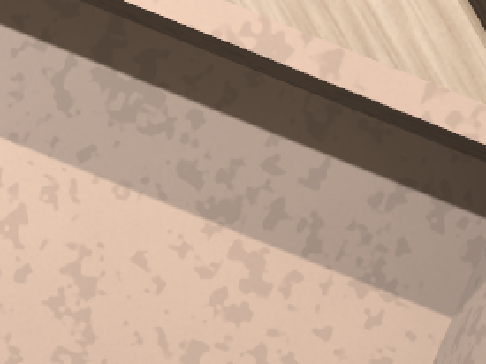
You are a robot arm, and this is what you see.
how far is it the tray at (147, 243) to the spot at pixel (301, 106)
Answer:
3.4 centimetres
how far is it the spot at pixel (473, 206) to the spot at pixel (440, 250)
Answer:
0.9 centimetres
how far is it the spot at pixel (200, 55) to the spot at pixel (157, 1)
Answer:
2.7 centimetres
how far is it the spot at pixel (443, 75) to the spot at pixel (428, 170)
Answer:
1.6 centimetres
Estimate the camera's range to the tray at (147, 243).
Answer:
12.6 centimetres
